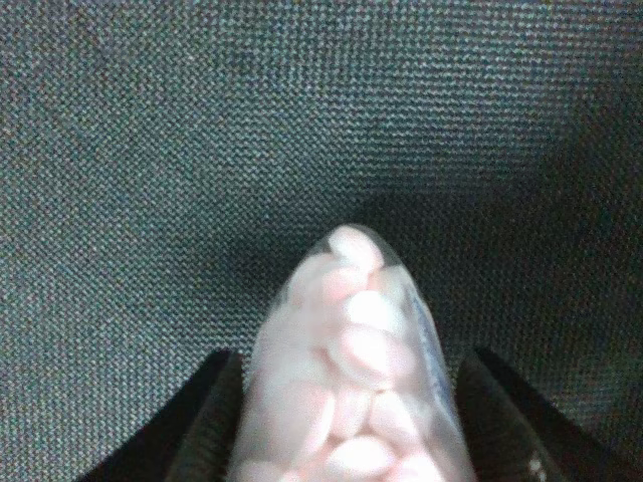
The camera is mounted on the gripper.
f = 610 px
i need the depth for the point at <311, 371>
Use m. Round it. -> 0.09 meters.
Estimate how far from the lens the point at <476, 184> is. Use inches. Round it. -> 5 inches.
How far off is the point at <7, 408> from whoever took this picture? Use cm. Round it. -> 15 centimeters.
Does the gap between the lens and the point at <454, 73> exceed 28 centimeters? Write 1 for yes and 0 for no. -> 0
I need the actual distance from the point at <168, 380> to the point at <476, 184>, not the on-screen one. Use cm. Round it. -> 9 centimeters.
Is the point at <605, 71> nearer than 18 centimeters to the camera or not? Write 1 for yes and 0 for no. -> 1
